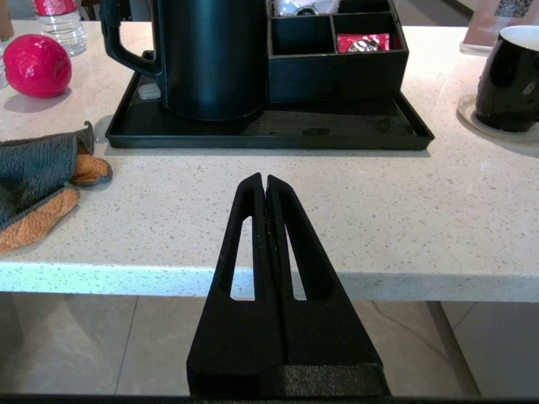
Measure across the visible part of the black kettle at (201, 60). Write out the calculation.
Physical size ≈ 17.2 cm
Opposite edges: (116, 60), (266, 60)
Apparent size = 266 − 116 = 150 px
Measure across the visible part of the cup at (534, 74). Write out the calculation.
Physical size ≈ 11.6 cm
Opposite edges: (532, 125), (536, 26)
Apparent size = √((536 − 532)² + (125 − 26)²) = 99 px
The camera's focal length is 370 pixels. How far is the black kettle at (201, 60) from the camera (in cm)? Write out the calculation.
Distance from the camera = focal length × physical size ÷ apparent size = 370 × 17.2 ÷ 150 = 42.4 cm
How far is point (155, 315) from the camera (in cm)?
121.9
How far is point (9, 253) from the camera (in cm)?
30.1
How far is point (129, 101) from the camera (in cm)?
47.2
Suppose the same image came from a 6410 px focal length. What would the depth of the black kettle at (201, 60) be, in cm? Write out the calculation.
Distance from the camera = focal length × physical size ÷ apparent size = 6410 × 17.2 ÷ 150 = 735.0 cm
